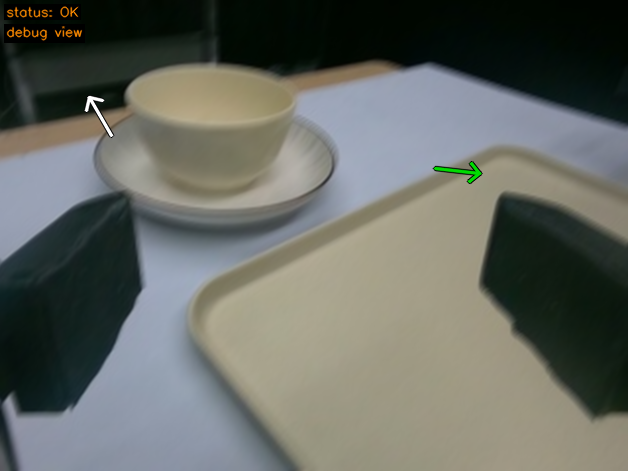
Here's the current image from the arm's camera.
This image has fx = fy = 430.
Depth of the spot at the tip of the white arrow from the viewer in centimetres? Approx. 189.7 cm
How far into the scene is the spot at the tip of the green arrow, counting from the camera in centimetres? Approx. 40.5 cm
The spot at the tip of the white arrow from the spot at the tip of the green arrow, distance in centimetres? Approx. 199.9 cm
